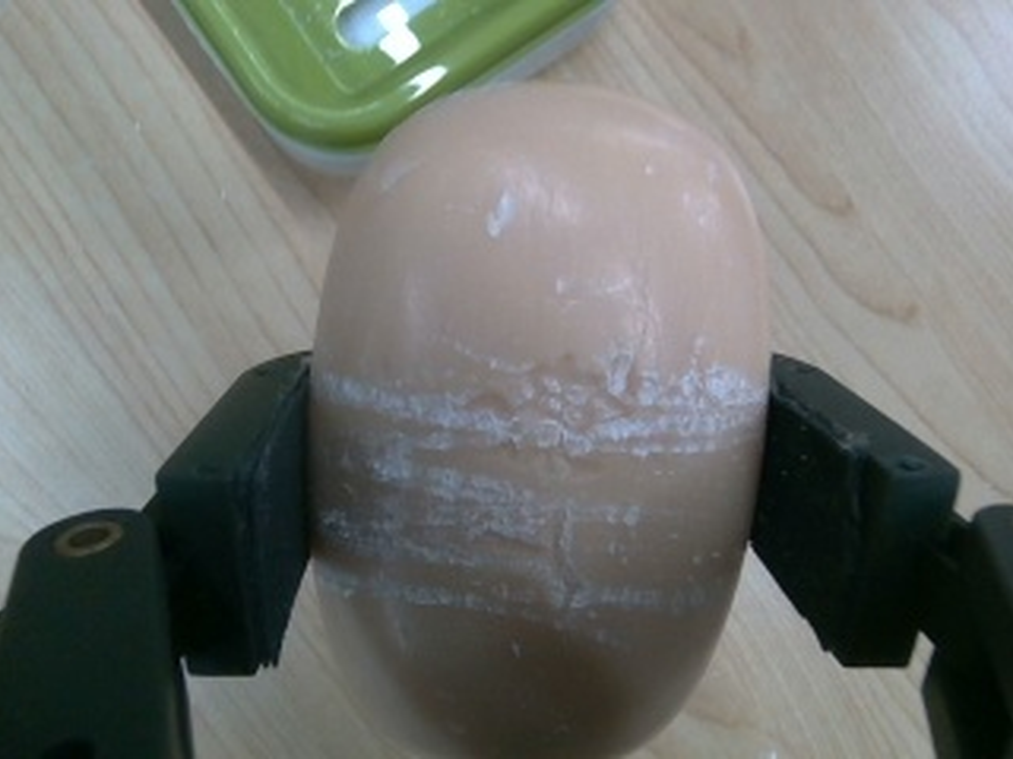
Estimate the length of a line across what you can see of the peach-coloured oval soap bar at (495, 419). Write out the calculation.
Real span ≈ 5.4 cm
Edges: (311, 413), (760, 430)
Span in the image = √((760 - 311)² + (430 - 413)²) = 449 px
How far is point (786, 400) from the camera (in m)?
0.084
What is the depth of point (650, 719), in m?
0.086
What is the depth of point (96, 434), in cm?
16.6
